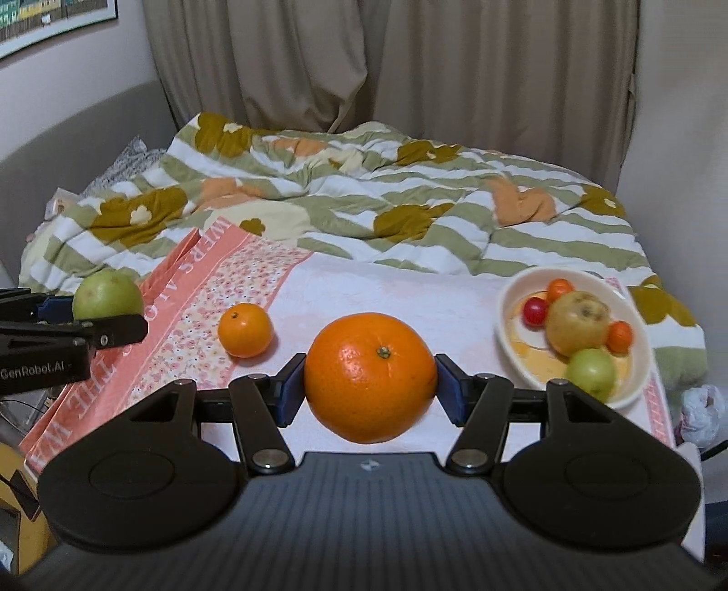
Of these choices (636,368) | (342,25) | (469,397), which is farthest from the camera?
(342,25)

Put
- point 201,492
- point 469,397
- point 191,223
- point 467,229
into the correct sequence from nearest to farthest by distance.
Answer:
1. point 201,492
2. point 469,397
3. point 467,229
4. point 191,223

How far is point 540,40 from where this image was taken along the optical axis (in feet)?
3.07

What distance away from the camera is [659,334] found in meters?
0.43

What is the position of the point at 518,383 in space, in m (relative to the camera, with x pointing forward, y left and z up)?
(0.302, -0.147, -0.102)

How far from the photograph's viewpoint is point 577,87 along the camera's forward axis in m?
1.03

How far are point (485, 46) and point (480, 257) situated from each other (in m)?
0.92

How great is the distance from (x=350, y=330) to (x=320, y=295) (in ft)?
0.93

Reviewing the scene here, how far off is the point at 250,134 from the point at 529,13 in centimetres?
114.0

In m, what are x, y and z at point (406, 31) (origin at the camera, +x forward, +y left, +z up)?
(1.045, -0.148, 0.954)

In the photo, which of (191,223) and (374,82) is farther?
(374,82)

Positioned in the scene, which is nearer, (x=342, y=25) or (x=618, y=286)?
(x=618, y=286)

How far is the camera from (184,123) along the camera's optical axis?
139.9 cm

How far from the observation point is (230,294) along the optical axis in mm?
404

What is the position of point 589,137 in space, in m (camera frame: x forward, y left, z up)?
(1.140, -0.948, 0.612)

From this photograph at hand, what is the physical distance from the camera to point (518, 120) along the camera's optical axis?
120.9cm

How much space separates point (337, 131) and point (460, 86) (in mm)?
563

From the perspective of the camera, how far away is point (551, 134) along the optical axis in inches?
47.62

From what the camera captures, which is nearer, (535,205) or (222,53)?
(535,205)

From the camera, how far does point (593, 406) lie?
0.07 metres

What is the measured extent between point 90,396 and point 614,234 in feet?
3.77

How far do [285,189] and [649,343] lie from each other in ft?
3.09

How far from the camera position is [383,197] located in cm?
94.5
